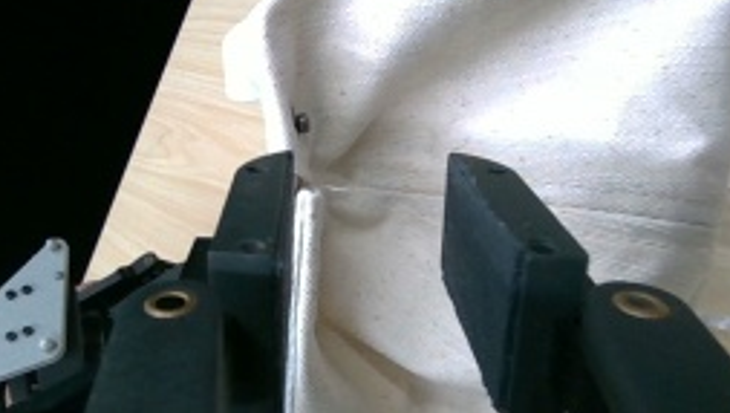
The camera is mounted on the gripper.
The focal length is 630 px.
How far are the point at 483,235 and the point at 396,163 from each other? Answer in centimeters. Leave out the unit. 7.2
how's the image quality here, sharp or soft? It's a bit soft and low-res, with bright washed-out patches toward the upper right.
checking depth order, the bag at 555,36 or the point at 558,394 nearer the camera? point at 558,394
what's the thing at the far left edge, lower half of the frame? It's a light grey metal plate with small dark holes and screws in it.
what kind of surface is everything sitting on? a light wood-grain tabletop
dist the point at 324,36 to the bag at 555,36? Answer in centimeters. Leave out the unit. 5.3
